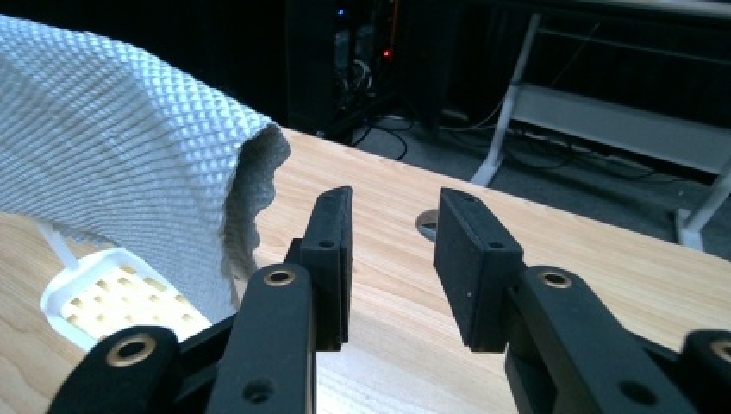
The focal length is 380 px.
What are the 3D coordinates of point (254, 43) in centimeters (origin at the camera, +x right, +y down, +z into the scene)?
(-43.6, -64.2, 147.2)

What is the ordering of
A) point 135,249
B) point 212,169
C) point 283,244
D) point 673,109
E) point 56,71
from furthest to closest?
point 673,109, point 283,244, point 135,249, point 56,71, point 212,169

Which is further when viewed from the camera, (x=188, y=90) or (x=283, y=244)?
(x=283, y=244)

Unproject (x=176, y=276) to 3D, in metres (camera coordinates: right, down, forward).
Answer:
(-0.079, 0.029, 0.156)

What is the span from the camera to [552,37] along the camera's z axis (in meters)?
1.492

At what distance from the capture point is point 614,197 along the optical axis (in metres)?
1.502

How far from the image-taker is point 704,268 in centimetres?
32.0

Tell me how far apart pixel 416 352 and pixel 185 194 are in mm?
191

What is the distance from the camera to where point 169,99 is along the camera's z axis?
9.8cm

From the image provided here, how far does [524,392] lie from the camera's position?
66mm

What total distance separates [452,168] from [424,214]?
1308 mm

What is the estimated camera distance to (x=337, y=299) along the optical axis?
0.255 feet

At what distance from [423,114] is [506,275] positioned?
5.345 feet

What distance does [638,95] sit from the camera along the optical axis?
1.525 m

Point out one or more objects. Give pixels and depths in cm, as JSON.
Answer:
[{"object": "cloth", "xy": [111, 130], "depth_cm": 12.7}]

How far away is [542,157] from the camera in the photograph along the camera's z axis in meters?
1.722

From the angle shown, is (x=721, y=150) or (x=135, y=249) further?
(x=721, y=150)

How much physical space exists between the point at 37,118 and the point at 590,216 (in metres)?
1.587
